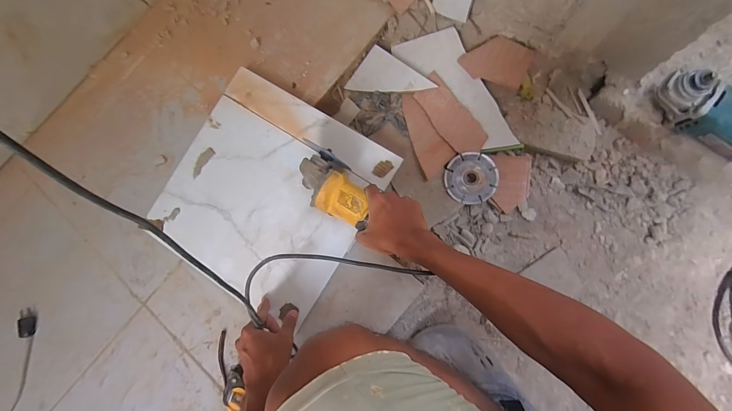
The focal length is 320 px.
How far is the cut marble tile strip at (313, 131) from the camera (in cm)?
62.5
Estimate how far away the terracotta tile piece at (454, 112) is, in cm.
61.6
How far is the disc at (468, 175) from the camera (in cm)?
60.0
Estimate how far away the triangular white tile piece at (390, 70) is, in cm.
66.0
